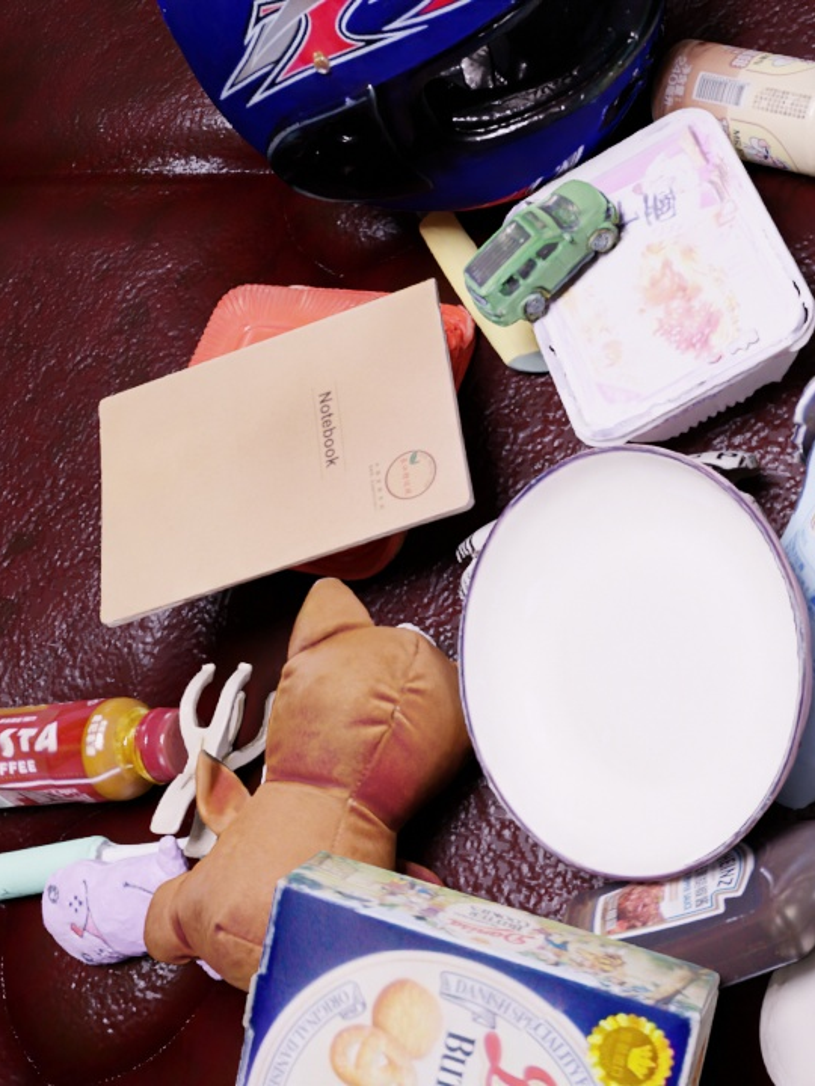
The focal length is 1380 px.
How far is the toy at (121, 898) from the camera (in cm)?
72.8
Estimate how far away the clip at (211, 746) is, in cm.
73.3
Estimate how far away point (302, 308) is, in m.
0.761
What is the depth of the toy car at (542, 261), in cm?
72.7
